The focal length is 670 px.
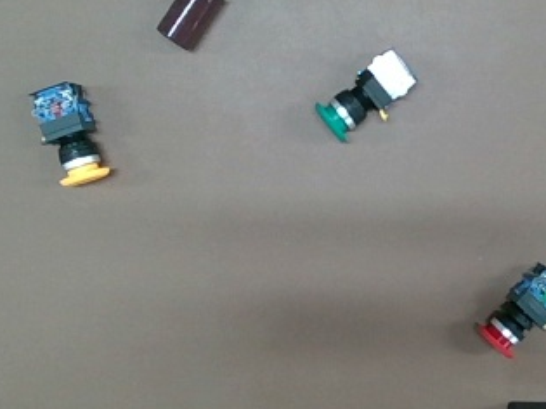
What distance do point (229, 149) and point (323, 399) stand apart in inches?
9.09

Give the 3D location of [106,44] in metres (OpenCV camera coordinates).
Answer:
(-0.133, -0.130, 0.560)

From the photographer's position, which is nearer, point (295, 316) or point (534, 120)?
point (534, 120)

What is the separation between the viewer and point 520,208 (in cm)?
54.2

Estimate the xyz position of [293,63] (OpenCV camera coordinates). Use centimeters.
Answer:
(1.8, -11.5, 54.5)

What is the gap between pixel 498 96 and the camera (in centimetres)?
53.0

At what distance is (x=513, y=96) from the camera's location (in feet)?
1.735

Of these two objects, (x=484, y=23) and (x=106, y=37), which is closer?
(x=484, y=23)

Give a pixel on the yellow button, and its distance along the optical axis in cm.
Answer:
[68, 130], 54.4 cm

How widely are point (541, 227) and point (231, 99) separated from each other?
0.918ft

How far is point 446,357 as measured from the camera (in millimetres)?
569

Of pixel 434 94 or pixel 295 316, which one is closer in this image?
pixel 434 94

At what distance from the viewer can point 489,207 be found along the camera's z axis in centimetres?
54.5

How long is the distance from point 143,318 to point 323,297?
0.156m

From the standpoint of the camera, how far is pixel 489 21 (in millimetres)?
522

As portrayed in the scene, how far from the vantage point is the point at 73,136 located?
55.2 cm

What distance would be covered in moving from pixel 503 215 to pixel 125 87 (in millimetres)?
330

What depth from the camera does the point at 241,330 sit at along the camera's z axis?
585 mm
